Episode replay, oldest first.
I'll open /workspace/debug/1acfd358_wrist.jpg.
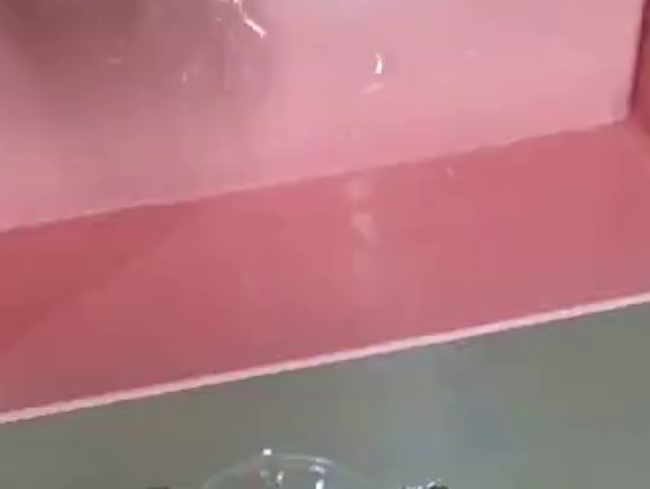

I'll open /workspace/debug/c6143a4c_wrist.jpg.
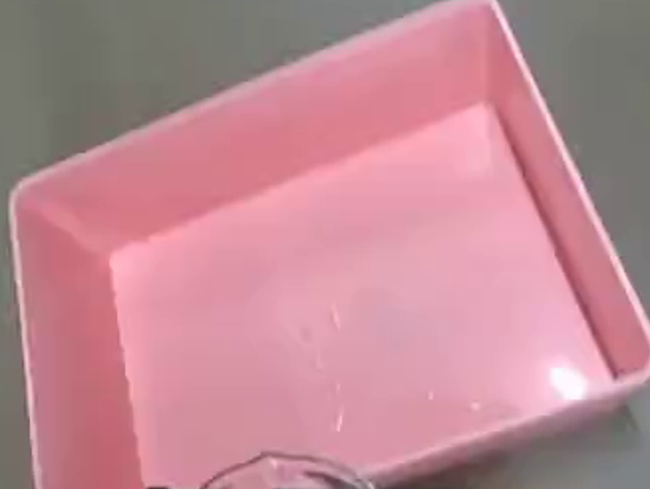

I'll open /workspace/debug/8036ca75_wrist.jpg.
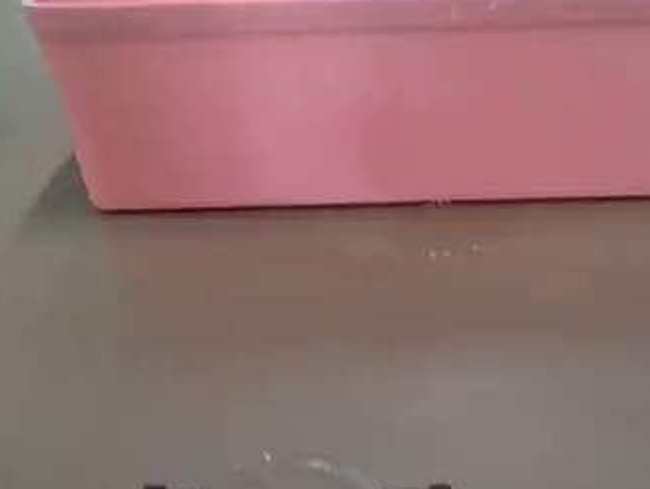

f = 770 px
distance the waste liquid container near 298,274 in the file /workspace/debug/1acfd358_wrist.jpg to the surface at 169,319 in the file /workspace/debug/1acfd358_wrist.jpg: 2.0 inches
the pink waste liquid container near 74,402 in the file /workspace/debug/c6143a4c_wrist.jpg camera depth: 18.1 inches
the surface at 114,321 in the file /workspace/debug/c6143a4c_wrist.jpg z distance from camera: 21.3 inches
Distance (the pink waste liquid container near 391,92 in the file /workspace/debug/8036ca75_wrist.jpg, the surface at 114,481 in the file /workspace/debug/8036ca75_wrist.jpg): 8.0 inches
